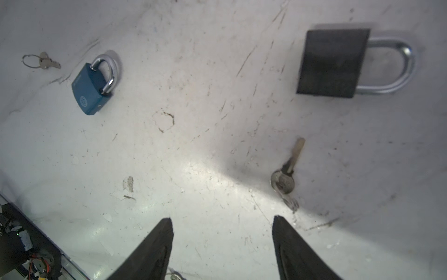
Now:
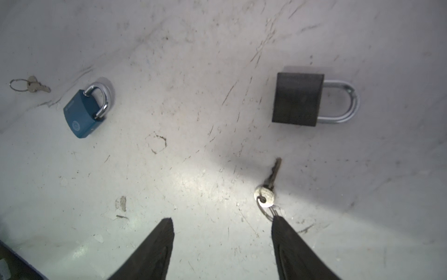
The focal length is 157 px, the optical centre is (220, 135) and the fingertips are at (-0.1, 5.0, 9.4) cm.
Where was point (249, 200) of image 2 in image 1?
[263, 187]
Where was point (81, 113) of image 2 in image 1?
[88, 88]
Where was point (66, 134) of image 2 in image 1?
[75, 112]
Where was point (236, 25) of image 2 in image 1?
out of view
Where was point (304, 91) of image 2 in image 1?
[342, 52]
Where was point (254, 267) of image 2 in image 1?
[265, 260]
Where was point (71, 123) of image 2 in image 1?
[79, 98]
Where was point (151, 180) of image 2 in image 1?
[158, 160]
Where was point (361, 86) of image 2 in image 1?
[419, 45]
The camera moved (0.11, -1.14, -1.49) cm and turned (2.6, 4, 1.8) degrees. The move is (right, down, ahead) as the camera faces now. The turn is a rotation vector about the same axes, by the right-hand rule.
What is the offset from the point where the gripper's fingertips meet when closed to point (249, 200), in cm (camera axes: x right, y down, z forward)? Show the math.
In image 1: (263, 187)
Lens distortion: small
Without the rotation = (263, 187) rotated by (-2.6, -4, -1.8) degrees = (254, 193)
Parallax in y = 193 − 200 = -7 px, too small to triangulate
Depth by eye ≈ 13.4 cm
Right of the camera ≈ 2.4 cm
Down from the camera ≈ 5.2 cm
Offset = (right, down, depth) − fingertips = (2.4, 5.2, 13.4) − (-0.1, 5.0, 9.4) = (2.5, 0.2, 4.0) cm
Between the fingers? no
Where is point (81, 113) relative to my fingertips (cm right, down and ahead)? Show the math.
In image 1: (88, 88)
Lens distortion: small, but non-square pixels can throw off triangulation
Depth by eye ≈ 16.3 cm
Right of the camera ≈ -14.5 cm
Down from the camera ≈ -2.1 cm
Offset = (right, down, depth) − fingertips = (-14.5, -2.1, 16.3) − (-0.1, 5.0, 9.4) = (-14.4, -7.1, 6.9) cm
Between the fingers? no
